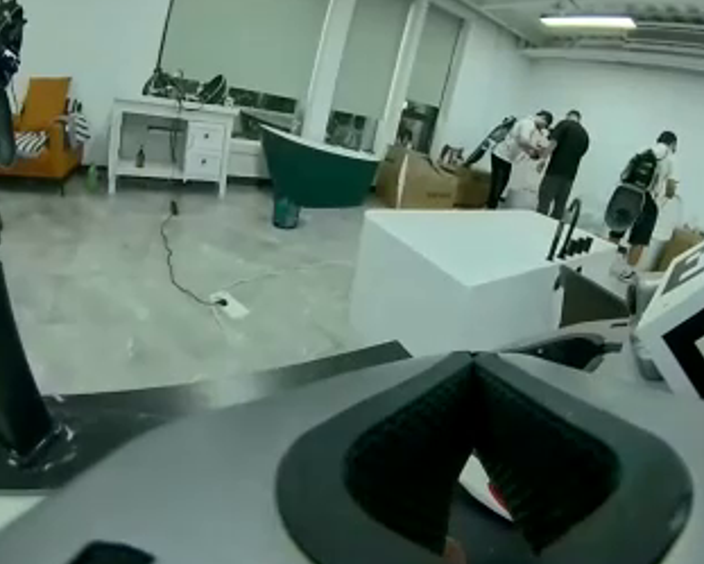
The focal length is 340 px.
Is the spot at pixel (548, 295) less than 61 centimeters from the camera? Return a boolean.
False
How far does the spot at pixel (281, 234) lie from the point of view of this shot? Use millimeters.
Looks like 2596 millimeters.
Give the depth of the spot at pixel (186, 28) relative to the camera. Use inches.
105.3 inches or so.
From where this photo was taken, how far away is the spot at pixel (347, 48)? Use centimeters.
Roughly 326.1 centimeters from the viewpoint.
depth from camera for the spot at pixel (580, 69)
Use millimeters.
Estimated at 3145 millimeters.
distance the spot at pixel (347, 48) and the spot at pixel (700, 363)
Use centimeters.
~409.1 centimeters
